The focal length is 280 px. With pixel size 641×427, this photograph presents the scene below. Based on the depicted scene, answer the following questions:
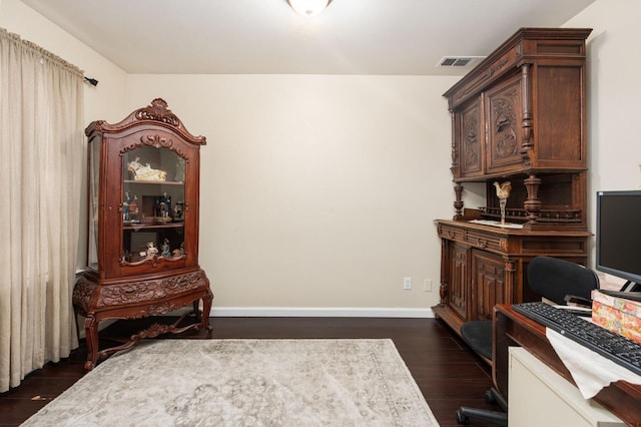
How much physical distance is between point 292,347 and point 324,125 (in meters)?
2.17

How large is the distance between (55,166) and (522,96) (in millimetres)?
3412

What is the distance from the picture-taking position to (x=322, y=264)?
10.0 feet

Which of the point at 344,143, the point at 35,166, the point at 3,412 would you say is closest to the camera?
the point at 3,412

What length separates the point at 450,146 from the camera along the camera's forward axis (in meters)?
3.03

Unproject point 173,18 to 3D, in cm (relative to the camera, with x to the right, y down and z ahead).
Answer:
(-109, -145, 211)

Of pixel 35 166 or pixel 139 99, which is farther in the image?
pixel 139 99

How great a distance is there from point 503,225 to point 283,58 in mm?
2386

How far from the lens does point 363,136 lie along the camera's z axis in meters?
3.02

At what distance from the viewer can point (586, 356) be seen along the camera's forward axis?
3.00 ft

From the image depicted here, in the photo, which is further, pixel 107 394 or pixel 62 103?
pixel 62 103

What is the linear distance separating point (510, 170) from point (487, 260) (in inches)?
27.6

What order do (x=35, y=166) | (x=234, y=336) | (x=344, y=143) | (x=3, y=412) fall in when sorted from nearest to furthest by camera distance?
(x=3, y=412)
(x=35, y=166)
(x=234, y=336)
(x=344, y=143)

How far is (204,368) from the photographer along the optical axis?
204 cm

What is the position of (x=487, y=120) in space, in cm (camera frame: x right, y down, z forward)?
(138, -77, 235)

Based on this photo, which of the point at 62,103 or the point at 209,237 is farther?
the point at 209,237

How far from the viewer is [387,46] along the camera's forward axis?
243cm

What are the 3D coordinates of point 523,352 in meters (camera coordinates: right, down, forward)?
(0.89, 0.61, 1.24)

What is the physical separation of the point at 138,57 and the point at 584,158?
3.74 meters

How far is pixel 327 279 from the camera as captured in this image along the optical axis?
306cm

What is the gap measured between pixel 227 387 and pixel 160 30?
270cm

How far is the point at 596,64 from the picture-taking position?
6.16 feet

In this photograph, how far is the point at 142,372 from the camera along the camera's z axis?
198cm
